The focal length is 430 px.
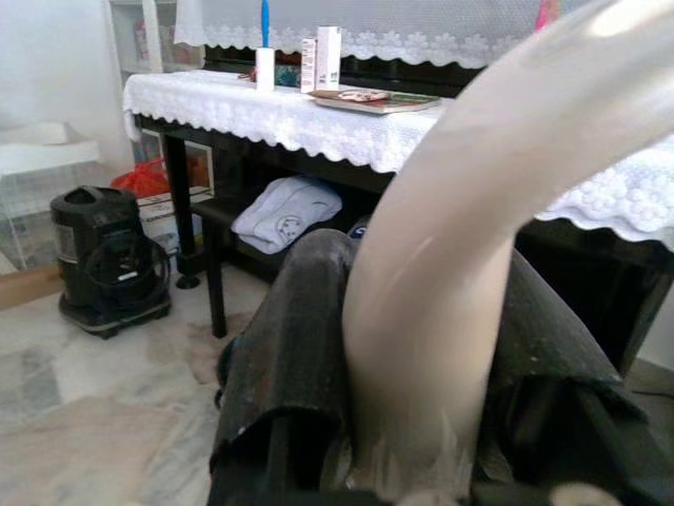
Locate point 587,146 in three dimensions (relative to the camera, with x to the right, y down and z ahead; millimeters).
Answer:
(39, -16, 67)

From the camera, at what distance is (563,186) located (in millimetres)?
73

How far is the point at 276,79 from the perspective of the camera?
3.615 ft

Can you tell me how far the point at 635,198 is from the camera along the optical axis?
568 millimetres

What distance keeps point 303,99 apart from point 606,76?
88.6 cm

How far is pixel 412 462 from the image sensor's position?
6.5cm

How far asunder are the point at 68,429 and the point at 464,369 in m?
1.189

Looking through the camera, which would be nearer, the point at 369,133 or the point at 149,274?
the point at 369,133

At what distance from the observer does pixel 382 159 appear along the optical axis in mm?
789

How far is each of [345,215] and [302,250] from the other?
908 millimetres

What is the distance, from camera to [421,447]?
2.50 inches

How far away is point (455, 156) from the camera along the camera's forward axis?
74 millimetres

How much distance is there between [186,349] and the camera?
1243 millimetres

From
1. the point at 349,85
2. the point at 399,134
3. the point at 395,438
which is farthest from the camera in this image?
the point at 349,85

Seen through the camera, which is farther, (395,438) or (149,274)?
(149,274)

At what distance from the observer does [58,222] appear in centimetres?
119.5

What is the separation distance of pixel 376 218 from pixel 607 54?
4.3cm

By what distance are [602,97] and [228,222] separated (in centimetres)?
100.0

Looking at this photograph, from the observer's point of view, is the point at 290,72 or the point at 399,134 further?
the point at 290,72

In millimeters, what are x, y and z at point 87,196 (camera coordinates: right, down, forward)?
(-741, -156, 1250)

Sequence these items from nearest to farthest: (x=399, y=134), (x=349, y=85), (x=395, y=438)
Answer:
(x=395, y=438), (x=399, y=134), (x=349, y=85)

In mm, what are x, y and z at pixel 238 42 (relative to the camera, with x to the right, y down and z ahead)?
(-300, -616, 1264)

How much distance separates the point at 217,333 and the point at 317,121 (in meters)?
0.743
